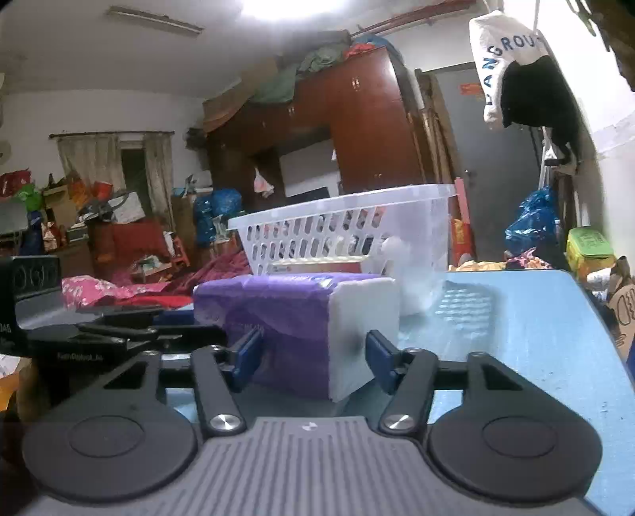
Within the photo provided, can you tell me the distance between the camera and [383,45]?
7.265ft

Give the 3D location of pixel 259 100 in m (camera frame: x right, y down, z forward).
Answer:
(-0.635, -1.891, 2.961)

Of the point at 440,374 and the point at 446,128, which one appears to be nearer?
the point at 440,374

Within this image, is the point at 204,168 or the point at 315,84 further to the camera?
the point at 204,168

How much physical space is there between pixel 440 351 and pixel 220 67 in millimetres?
4278

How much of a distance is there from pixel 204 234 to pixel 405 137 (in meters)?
2.481

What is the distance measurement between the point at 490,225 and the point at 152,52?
4141mm

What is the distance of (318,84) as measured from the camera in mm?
2562

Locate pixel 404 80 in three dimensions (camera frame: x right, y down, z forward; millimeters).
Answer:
(851, -1780, 2351)

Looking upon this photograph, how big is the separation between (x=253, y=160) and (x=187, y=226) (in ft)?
3.925

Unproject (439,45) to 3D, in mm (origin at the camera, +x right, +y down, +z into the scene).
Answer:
(1280, -2284, 2225)

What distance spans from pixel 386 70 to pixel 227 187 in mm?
2389

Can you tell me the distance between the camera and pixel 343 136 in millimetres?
2590

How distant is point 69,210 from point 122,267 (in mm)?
881

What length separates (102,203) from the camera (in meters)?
2.509

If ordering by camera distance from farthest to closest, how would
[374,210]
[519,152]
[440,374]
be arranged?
1. [519,152]
2. [374,210]
3. [440,374]

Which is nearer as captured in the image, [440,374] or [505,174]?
[440,374]

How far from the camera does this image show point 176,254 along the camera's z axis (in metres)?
3.472

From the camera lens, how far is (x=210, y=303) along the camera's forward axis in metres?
0.176

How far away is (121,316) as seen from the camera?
0.686ft

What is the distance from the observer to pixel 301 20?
8.193 feet

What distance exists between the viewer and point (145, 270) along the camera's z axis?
101.08 inches

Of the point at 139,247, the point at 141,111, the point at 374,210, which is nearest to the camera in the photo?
the point at 374,210
